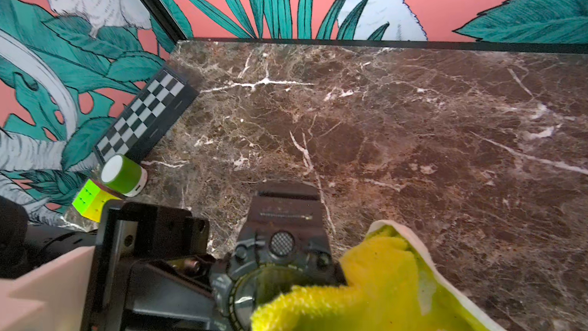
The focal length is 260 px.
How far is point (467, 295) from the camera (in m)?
0.242
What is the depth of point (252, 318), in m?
0.077
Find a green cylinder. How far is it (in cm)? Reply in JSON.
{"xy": [122, 174], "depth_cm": 47.4}
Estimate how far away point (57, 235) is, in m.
0.170
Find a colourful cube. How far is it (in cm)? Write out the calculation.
Position in the image: (91, 198)
Opposite edges: (84, 217), (103, 190)
Size in pixels = sqrt((103 - 84)**2 + (217 - 190)**2) = 33 px
Real size ~ 5.7 cm
Depth = focal length * real size / size in pixels = 260 * 5.7 / 33 = 44.9 cm
